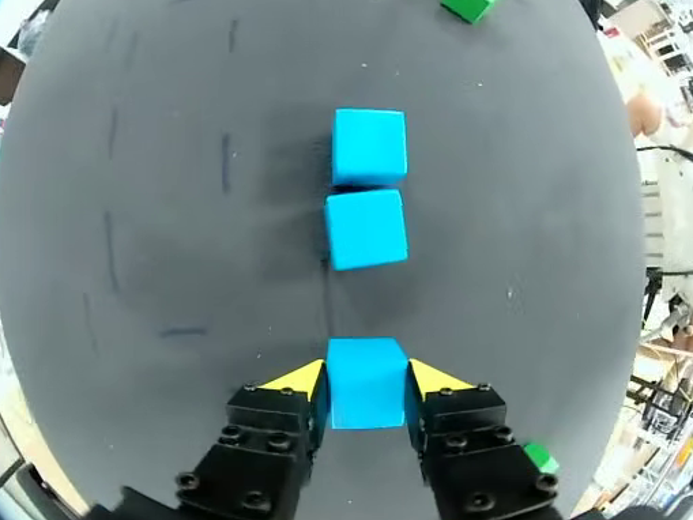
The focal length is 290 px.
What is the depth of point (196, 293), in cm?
13.2
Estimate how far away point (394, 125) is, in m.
0.12
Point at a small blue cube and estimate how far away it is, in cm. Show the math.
Location: (369, 139)
Opposite edges: (332, 147), (405, 147)
Span in pixels = 405 - 332 = 73 px
Real span ≈ 3.1 cm
Depth = focal length · real span / span in pixels = 290 · 3.1 / 73 = 12.3 cm
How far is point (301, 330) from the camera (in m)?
0.14
